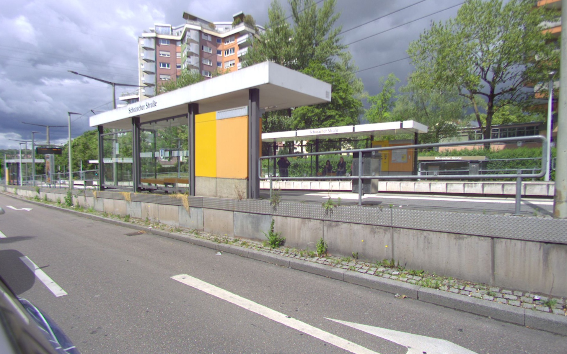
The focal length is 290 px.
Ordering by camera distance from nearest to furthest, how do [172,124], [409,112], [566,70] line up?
[566,70], [172,124], [409,112]

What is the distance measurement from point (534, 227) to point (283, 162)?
16.1 meters

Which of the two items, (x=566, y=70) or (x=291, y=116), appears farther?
(x=291, y=116)

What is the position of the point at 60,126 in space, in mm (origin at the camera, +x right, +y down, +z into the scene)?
(-34838, -7582, 46962)

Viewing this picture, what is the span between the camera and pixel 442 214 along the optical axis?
383 centimetres

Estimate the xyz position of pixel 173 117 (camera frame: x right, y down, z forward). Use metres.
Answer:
(-3.63, -1.95, 10.09)

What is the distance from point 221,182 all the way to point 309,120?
31.0 m

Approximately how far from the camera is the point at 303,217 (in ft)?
17.4

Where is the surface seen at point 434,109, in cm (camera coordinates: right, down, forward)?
(1903, -796, 3611)

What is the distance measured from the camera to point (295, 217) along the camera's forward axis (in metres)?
5.44

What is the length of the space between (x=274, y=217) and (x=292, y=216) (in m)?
0.43

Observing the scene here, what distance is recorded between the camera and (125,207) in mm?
10636

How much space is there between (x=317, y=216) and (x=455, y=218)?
208cm

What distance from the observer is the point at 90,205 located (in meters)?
13.3

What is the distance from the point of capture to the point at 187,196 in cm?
786

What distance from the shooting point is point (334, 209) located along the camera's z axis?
16.0 feet

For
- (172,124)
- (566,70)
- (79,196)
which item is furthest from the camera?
(79,196)

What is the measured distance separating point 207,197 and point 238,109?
7.40 ft

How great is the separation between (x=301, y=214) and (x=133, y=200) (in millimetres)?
7104

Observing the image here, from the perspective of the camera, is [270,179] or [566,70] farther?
[270,179]

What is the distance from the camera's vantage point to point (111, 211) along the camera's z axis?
11615 mm

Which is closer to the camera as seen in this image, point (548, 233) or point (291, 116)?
point (548, 233)

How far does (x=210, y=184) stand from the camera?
7249 millimetres
